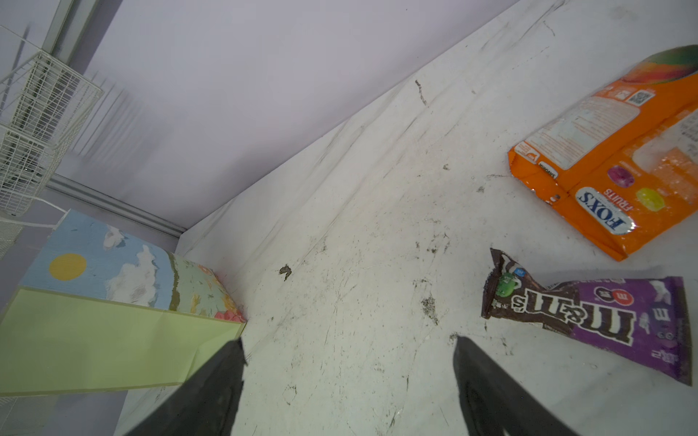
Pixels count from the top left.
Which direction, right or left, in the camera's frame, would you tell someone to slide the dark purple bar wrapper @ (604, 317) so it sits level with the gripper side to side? left
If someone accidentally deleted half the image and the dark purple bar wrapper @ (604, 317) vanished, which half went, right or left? right
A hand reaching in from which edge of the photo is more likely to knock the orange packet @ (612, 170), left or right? right
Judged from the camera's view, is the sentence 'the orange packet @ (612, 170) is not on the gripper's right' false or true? false
